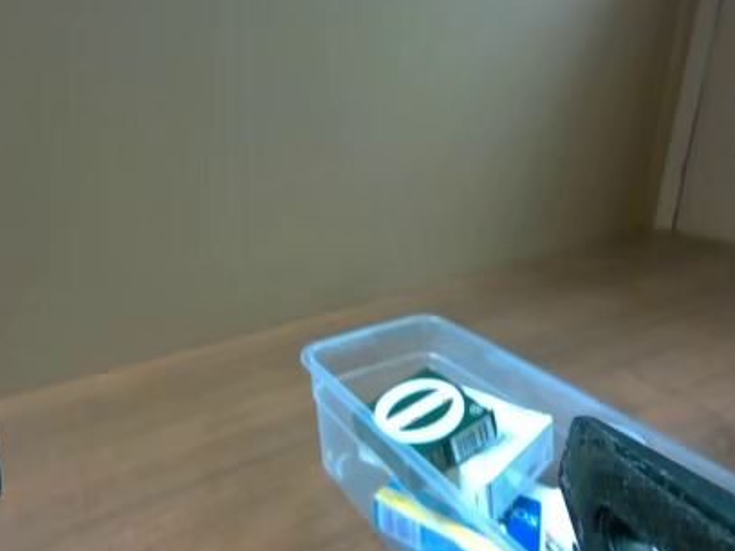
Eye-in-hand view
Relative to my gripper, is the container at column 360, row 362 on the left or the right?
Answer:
Right.
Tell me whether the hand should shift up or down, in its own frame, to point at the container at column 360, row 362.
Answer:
Down.
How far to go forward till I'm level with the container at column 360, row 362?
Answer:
About 12.0 inches.
